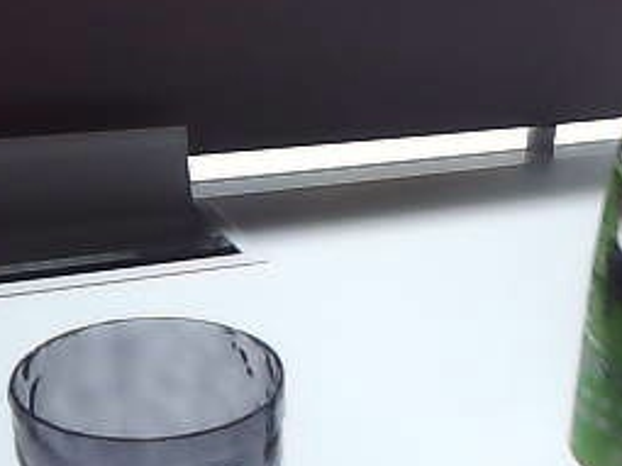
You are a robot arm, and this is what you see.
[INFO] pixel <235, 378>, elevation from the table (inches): 3.2
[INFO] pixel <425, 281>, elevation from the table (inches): 0.0
